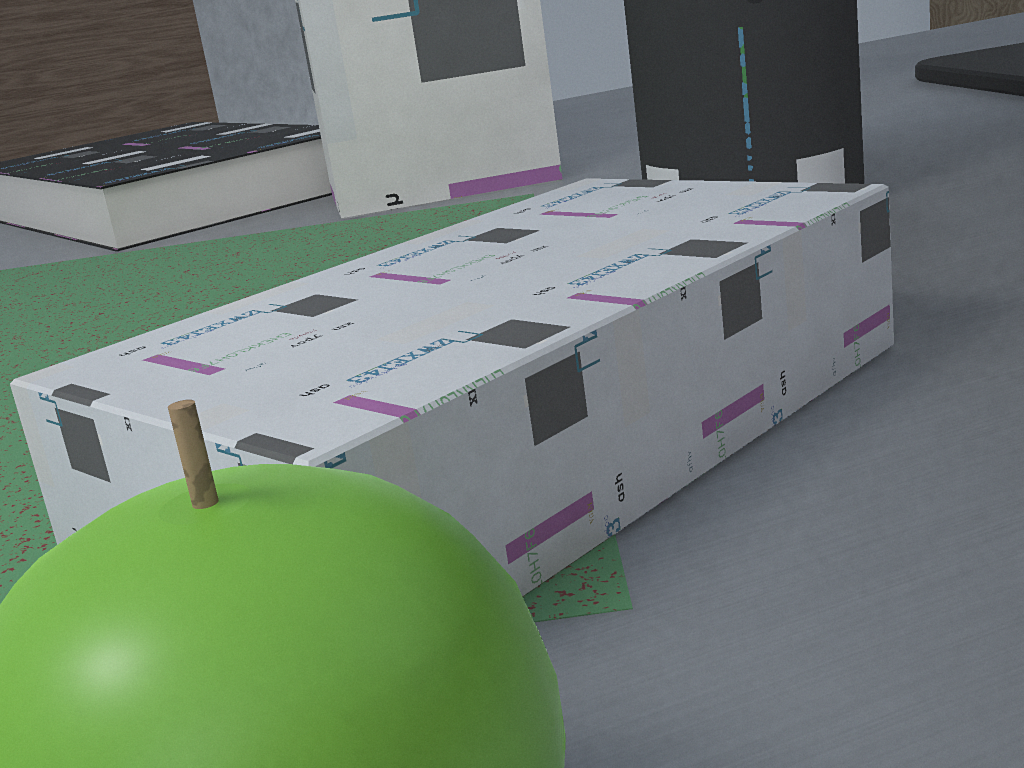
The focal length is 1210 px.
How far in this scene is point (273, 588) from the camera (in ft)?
0.339

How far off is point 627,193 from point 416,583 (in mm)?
216

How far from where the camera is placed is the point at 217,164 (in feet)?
1.904

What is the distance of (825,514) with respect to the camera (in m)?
0.217

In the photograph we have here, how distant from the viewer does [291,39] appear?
551.6 centimetres

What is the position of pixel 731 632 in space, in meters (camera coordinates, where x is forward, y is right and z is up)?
(0.185, 0.034, -0.038)

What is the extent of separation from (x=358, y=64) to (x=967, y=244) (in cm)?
28.2

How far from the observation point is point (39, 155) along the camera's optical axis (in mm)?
719

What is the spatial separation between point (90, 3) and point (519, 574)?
6.996 ft

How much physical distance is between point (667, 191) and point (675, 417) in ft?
0.315

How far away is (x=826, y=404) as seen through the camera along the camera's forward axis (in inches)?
10.44

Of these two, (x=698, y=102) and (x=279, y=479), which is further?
(x=698, y=102)

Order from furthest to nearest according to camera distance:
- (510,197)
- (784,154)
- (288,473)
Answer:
1. (510,197)
2. (784,154)
3. (288,473)

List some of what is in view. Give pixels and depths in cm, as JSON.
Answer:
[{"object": "book", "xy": [163, 182], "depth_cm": 56.5}]

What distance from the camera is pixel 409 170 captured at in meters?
0.551

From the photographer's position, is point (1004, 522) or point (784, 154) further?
point (784, 154)

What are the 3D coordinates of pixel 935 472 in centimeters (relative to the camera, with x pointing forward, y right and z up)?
(22.7, 8.0, -1.7)

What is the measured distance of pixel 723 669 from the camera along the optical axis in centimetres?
17.6
